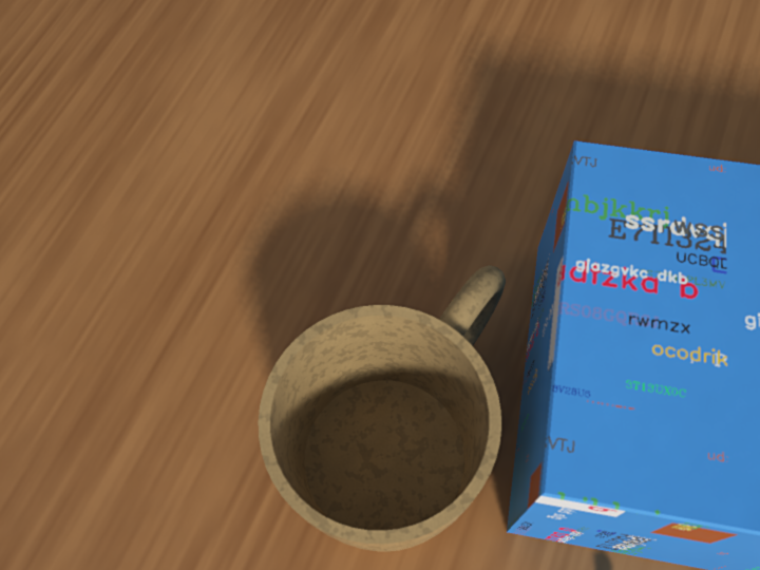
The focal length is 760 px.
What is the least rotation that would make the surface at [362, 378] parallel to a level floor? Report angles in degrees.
84 degrees
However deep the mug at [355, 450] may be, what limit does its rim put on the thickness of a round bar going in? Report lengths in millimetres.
65 millimetres
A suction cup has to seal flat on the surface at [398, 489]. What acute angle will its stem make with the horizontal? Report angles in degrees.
90 degrees
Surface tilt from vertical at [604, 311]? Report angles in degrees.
90 degrees
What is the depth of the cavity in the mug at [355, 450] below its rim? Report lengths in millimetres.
56 millimetres
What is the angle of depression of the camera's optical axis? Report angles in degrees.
65 degrees
